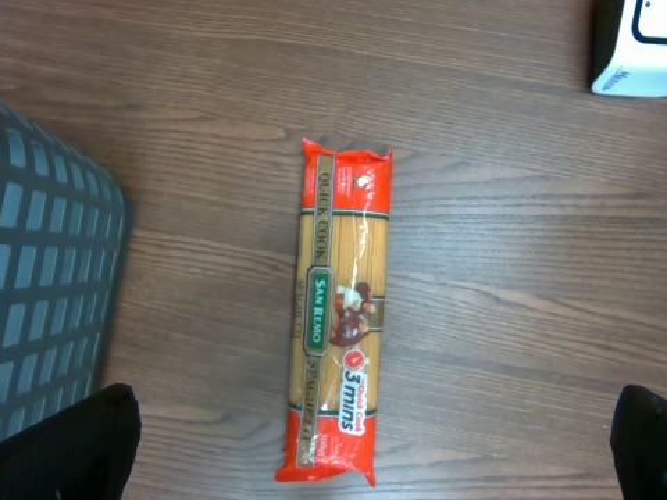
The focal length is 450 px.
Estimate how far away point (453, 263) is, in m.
0.447
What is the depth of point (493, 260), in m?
0.448
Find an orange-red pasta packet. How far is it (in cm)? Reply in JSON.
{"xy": [346, 192], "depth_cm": 41.7}
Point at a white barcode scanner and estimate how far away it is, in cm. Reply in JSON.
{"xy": [655, 34], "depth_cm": 39.0}
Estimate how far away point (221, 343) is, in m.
0.440
